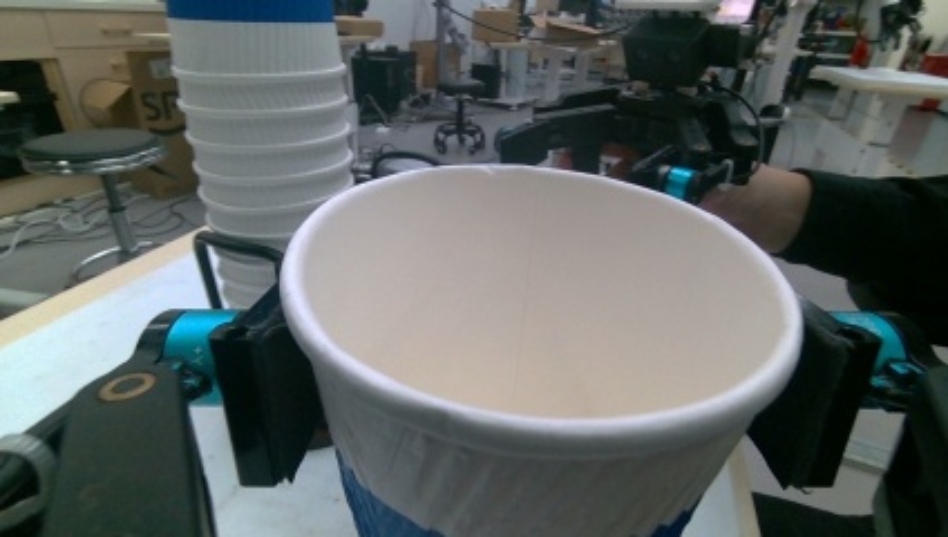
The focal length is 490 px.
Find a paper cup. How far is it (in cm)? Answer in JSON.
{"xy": [544, 323], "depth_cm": 10.3}
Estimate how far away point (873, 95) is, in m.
2.49
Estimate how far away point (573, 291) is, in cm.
9.9
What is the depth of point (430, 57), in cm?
417.0
